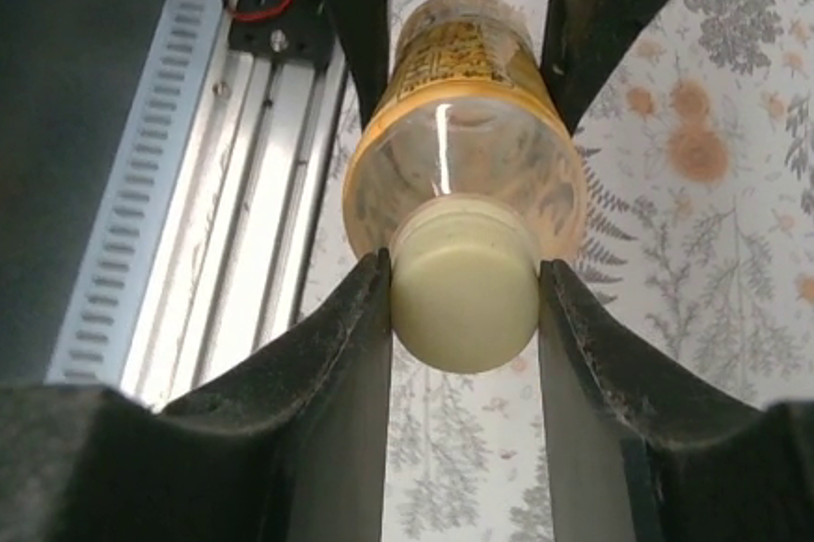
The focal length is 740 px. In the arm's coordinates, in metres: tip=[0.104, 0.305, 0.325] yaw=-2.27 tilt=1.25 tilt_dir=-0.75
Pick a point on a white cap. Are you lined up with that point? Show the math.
White cap: at (464, 252)
Spot straight below the gripper: (470, 273)
Gap right in the picture ≈ -0.003 m
Gap up in the picture ≈ 0.000 m
Picture right, in the arm's axes = (cos(yaw), sin(yaw)) = (cos(-2.27), sin(-2.27)) = (-0.644, -0.765)
Picture up, in the arm's axes = (-sin(yaw), cos(yaw)) = (0.765, -0.644)
Move = gap right × picture right + gap up × picture up = -0.003 × (-0.644, -0.765) + 0.000 × (0.765, -0.644) = (0.002, 0.002) m
Target = tip + move = (0.104, 0.305) + (0.002, 0.002) = (0.106, 0.307) m
Length of the move = √(0.002² + 0.002²) = 0.003 m
Lined up (within 0.02 m)? 0.003 < 0.02, so yes
